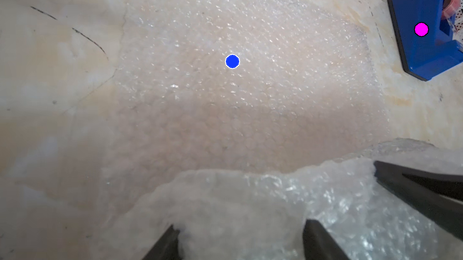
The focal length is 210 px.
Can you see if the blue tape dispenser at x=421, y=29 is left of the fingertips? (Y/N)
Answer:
N
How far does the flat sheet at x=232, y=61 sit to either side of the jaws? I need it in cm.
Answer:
left by 1
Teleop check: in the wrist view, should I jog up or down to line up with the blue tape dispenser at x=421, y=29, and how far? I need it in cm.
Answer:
up by 5
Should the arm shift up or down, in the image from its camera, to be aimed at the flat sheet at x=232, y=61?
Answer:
up
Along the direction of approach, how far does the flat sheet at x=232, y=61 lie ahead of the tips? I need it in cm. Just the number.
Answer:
13
